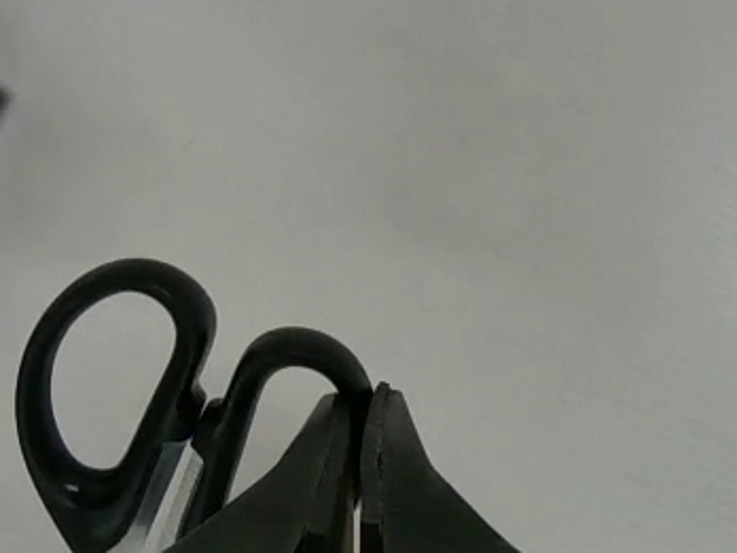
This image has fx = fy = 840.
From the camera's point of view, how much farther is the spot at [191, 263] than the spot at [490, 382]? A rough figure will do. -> 5cm
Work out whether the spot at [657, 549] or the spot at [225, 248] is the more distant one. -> the spot at [225, 248]
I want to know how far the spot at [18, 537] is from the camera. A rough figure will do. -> 37cm
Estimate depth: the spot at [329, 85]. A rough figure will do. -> 35cm
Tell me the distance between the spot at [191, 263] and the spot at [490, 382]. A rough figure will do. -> 14cm
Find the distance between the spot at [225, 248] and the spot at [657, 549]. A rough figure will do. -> 21cm
